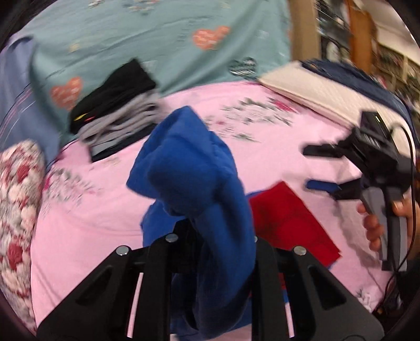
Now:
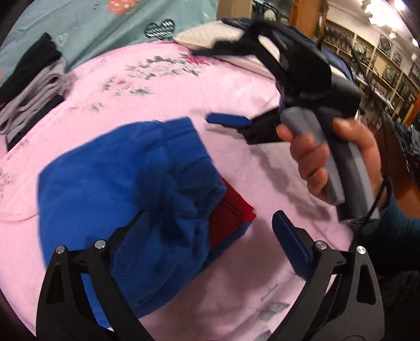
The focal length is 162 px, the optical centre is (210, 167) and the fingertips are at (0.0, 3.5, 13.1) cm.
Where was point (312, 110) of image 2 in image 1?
[380, 188]
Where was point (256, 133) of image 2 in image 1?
[340, 196]
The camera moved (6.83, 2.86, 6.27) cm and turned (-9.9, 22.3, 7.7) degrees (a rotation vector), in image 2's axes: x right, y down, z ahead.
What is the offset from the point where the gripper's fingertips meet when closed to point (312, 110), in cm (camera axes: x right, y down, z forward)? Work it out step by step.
In image 1: (380, 188)
Lens distortion: too large to triangulate
Depth by eye ≈ 12.0 cm
Right of the camera ≈ 9.3 cm
Down from the camera ≈ -5.2 cm
From the fingertips = (right, down, depth) − fingertips = (9.3, -5.2, 12.0) − (0.0, 3.5, 13.1) = (9.3, -8.7, -1.1) cm
Between the fingers? no
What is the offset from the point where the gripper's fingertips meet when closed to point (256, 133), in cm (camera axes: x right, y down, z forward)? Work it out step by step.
In image 1: (340, 196)
Lens distortion: too large to triangulate
Depth by eye ≈ 20.2 cm
Right of the camera ≈ 6.1 cm
Down from the camera ≈ -4.3 cm
From the fingertips = (right, down, depth) − fingertips = (6.1, -4.3, 20.2) − (0.0, 3.5, 13.1) = (6.1, -7.8, 7.1) cm
Between the fingers? no
